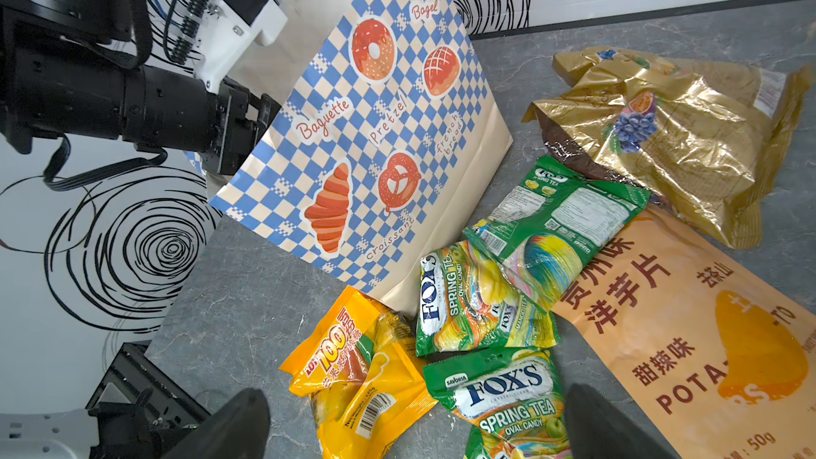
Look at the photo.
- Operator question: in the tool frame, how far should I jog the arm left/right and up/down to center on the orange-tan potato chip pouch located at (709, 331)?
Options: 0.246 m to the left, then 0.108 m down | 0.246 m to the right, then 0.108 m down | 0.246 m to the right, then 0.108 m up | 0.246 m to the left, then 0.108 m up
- 0.246 m to the right, then 0.108 m down
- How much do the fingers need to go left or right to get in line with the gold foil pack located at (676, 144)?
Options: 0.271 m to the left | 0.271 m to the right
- 0.271 m to the right
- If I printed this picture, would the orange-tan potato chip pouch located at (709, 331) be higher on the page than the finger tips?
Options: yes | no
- yes
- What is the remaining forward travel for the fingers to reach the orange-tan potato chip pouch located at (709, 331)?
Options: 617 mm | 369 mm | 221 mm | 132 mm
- 132 mm
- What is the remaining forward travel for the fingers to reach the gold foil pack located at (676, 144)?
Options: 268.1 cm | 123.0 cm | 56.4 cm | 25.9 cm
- 25.9 cm
